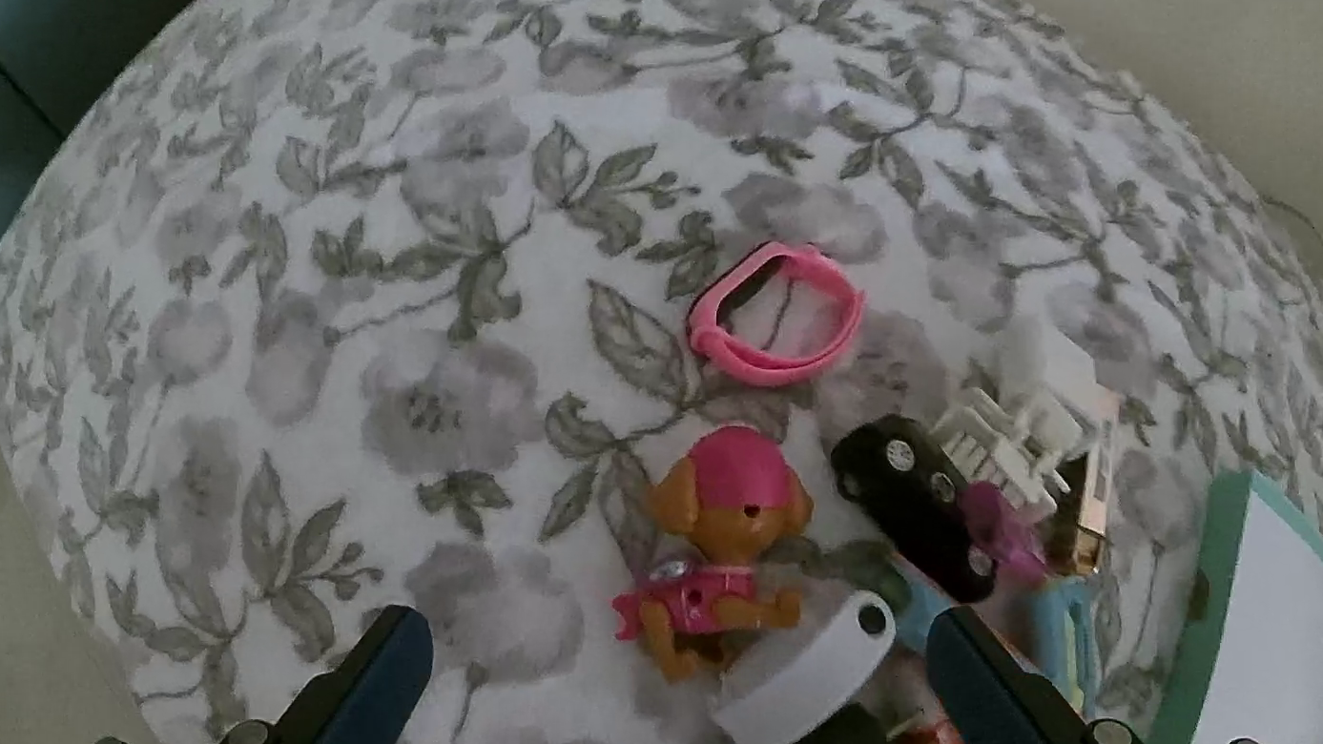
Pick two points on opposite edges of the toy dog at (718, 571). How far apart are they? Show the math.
Real size ≈ 7.7 cm
Opposite edges: (685, 677), (761, 434)
Apparent size = √((761 - 685)² + (677 - 434)²) = 255 px
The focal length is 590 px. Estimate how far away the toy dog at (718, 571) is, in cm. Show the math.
Depth = focal length · real size / apparent size = 590 · 7.7 / 255 = 17.8 cm
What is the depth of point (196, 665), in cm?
17.1
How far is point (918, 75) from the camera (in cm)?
25.7
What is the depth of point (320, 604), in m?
0.183
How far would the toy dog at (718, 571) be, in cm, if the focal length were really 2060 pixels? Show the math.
Depth = focal length · real size / apparent size = 2060 · 7.7 / 255 = 62.2 cm
